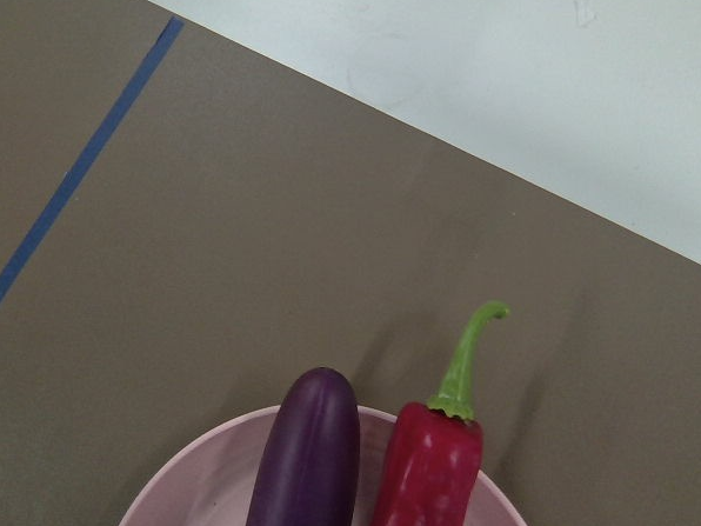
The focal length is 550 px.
Measured from the camera, the spot at pixel <667, 320> is 25.1 centimeters away.
Comparing how far the spot at pixel <371, 313> and the spot at pixel <255, 24> are from the camera, the nearer is the spot at pixel <371, 313>.
Between the spot at pixel <535, 25> and the spot at pixel <296, 433>, the one more in the foreground is the spot at pixel <296, 433>.
Relative to the camera, the spot at pixel <348, 245> is deeper than the spot at pixel <359, 423> by 4.6 centimeters.
